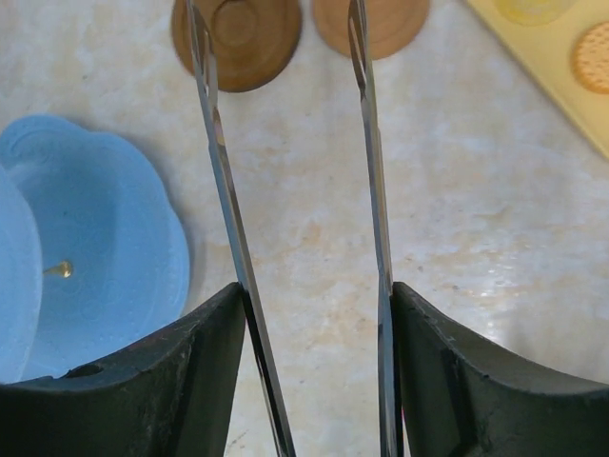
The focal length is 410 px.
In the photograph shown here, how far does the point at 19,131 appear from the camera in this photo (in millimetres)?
367

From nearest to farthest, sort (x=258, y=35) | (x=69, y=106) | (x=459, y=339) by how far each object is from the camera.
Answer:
(x=459, y=339), (x=258, y=35), (x=69, y=106)

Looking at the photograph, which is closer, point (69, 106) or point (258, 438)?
point (258, 438)

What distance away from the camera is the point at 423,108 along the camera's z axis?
1.010 ft

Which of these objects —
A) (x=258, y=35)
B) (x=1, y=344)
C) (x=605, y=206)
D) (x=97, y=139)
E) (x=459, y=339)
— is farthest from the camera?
(x=97, y=139)

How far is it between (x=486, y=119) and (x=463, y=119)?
0.016m

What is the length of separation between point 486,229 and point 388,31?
0.166 m

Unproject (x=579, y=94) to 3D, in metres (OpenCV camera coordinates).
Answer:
(0.195, -0.095, 0.279)

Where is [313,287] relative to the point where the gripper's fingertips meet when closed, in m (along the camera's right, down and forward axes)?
(0.003, 0.025, 0.181)

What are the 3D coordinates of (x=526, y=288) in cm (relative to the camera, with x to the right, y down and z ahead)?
(16.4, 4.4, 29.2)

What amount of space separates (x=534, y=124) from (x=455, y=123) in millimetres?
56

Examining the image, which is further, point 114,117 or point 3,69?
point 3,69

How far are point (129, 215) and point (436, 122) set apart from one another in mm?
266

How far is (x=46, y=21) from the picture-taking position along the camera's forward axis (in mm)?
385

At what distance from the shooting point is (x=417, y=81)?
0.309 m

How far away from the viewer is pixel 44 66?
38.6 cm

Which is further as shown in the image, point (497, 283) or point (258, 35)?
point (258, 35)

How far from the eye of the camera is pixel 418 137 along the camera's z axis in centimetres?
30.9

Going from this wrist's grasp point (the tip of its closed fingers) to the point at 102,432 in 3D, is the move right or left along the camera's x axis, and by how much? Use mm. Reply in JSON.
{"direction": "left", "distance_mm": 31}

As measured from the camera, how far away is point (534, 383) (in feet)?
0.200

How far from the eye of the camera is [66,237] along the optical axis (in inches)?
14.90

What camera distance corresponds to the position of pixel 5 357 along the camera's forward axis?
0.246 meters

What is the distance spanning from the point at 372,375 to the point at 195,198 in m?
0.205

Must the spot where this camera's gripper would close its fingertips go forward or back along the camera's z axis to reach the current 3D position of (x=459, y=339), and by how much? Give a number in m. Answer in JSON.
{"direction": "back", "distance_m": 0.059}

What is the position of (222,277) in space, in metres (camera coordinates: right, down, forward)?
(-0.068, 0.041, 0.349)

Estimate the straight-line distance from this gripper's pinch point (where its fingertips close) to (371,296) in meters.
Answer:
0.179

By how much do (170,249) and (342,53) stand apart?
209 millimetres
